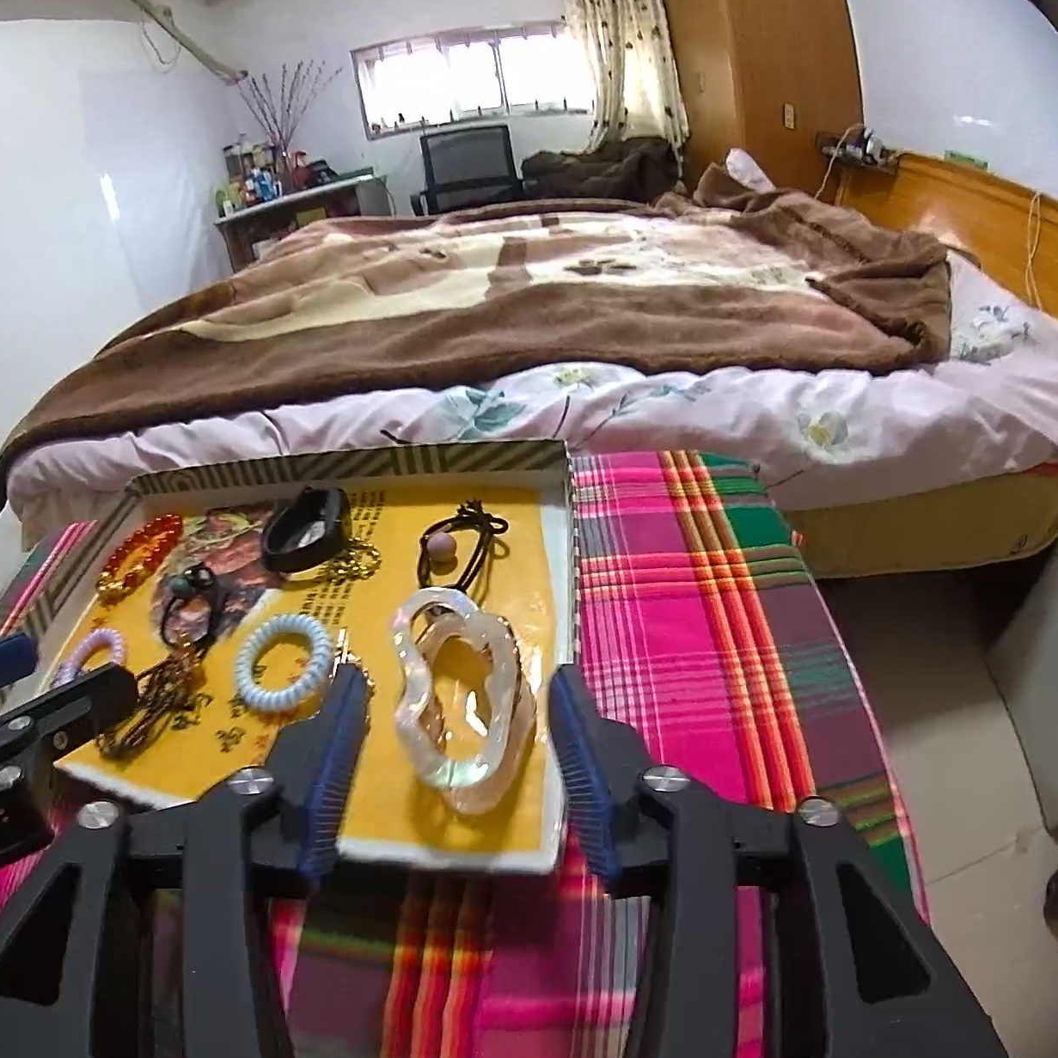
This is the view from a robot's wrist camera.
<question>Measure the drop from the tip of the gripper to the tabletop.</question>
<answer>around 8.2 cm</answer>
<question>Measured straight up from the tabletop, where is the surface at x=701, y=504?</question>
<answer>around 0.0 cm</answer>
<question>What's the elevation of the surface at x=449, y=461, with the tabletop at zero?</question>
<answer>around 2.1 cm</answer>
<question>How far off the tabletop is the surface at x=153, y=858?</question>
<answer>around 12.5 cm</answer>
